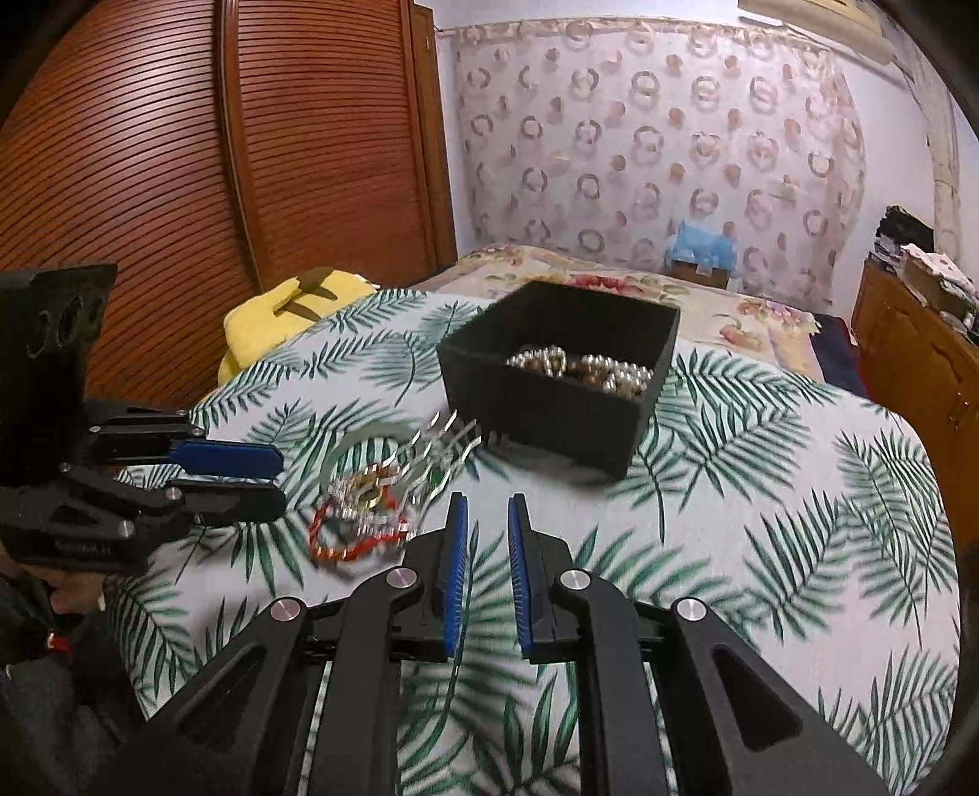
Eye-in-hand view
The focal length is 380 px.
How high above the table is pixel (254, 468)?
5.5cm
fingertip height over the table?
5.6cm
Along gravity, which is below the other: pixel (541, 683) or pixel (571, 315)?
pixel (541, 683)
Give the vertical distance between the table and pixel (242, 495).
7.0cm
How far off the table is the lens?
16.5cm
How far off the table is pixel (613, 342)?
1.8cm
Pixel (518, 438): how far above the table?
0.0cm
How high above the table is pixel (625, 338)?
2.4cm
